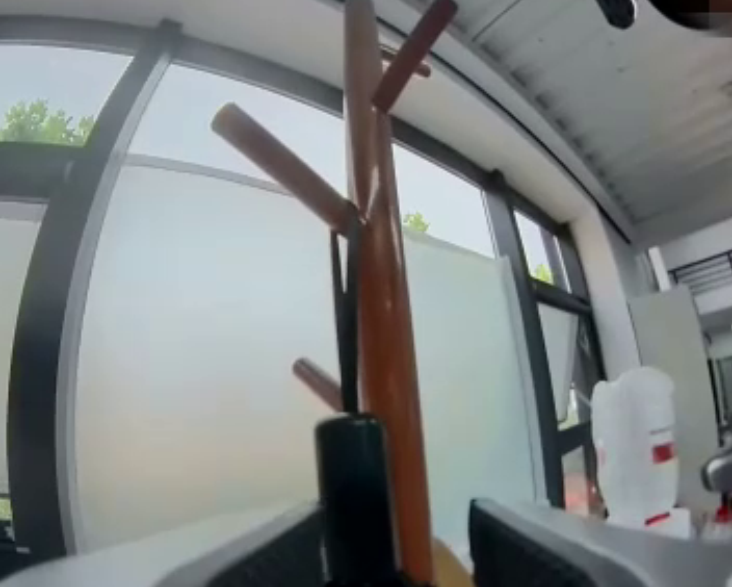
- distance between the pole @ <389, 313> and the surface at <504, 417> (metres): 1.29
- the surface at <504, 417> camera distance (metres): 1.19
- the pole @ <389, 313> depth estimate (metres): 0.16
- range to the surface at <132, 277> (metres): 0.67
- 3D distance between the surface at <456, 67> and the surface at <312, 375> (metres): 1.55
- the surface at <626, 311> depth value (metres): 1.73
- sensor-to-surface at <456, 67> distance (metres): 1.25
